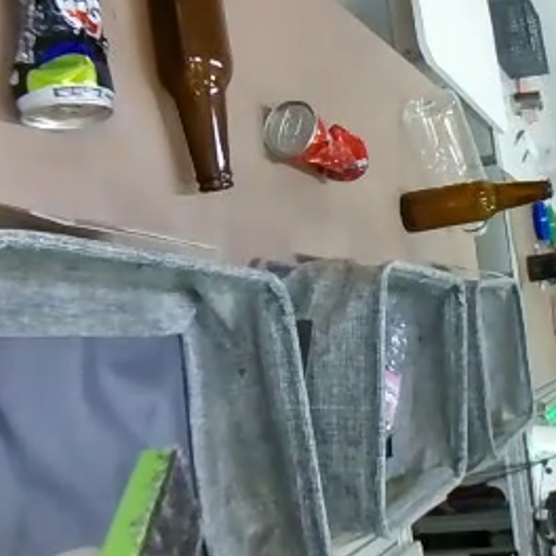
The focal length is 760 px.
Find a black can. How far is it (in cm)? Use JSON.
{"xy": [62, 76], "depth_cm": 38.6}
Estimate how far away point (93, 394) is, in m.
0.42
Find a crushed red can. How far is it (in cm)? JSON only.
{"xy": [300, 140], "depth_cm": 66.2}
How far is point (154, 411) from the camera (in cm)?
46.7
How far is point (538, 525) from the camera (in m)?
2.12
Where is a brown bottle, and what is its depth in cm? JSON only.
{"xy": [192, 55], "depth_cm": 51.3}
